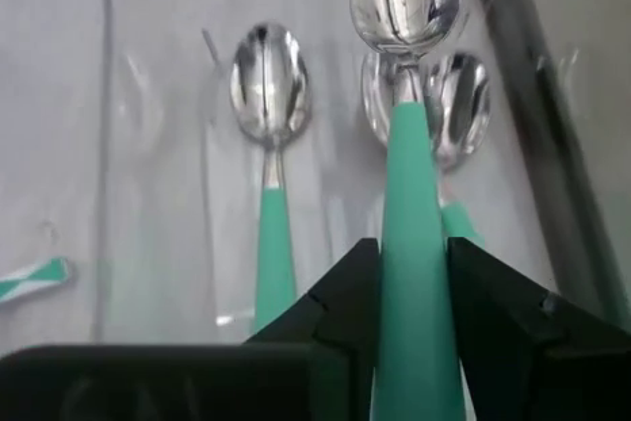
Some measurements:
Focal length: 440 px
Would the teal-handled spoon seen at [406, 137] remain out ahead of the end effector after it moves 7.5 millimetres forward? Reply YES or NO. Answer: YES
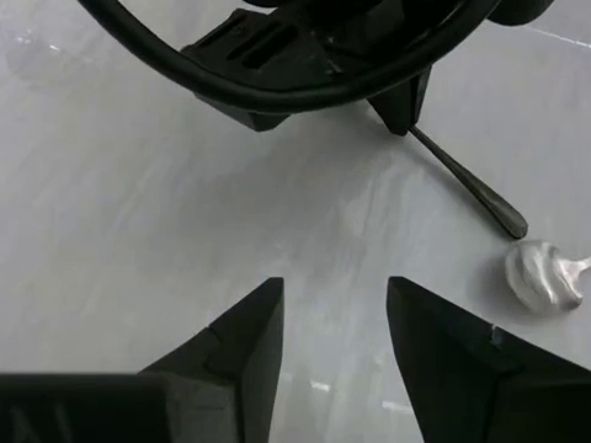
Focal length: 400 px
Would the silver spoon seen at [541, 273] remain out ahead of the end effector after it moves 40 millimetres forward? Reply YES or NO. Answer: YES
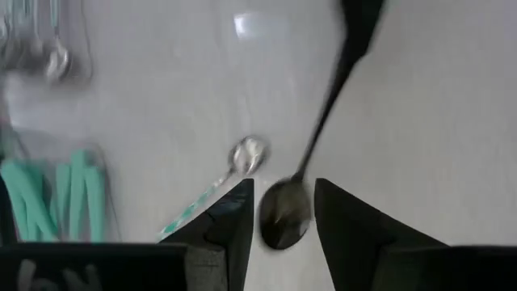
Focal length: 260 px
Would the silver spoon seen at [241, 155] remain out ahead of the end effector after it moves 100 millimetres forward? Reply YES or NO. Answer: YES
